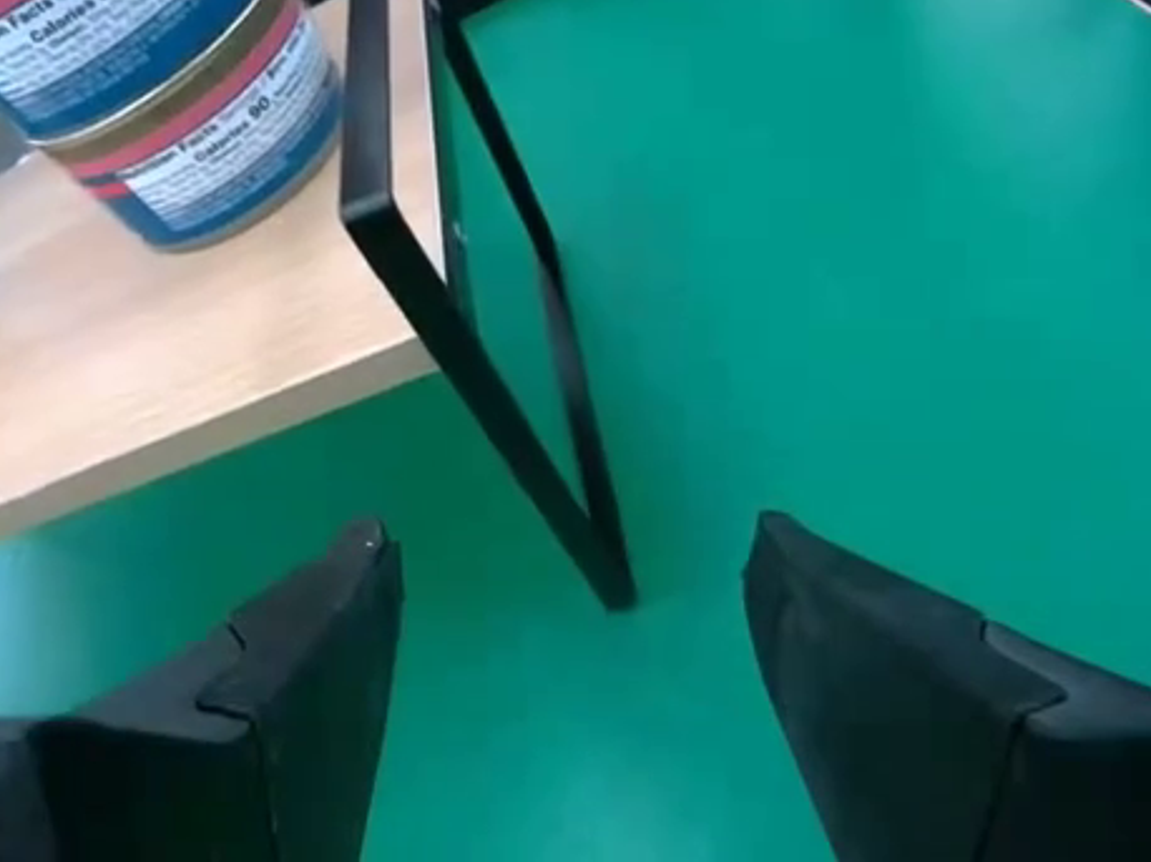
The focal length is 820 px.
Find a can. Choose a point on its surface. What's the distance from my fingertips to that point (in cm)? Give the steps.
Where the fingertips would meet: pixel (570, 560), depth ≈ 11.0 cm
Can: pixel (212, 149), depth ≈ 21.3 cm
Forward = object depth - fingertip depth = 21.3 - 11.0 = 10.3 cm
Right of the fingertips ≈ -8.4 cm
Down from the fingertips ≈ -9.0 cm
Total distance = sqrt(forward^2 + right^2 + down^2) = sqrt(10.3^2 + (-8.4)^2 + (-9.0)^2) = 16.1 cm
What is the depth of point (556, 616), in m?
0.294
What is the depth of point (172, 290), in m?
0.233
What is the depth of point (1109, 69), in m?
0.336
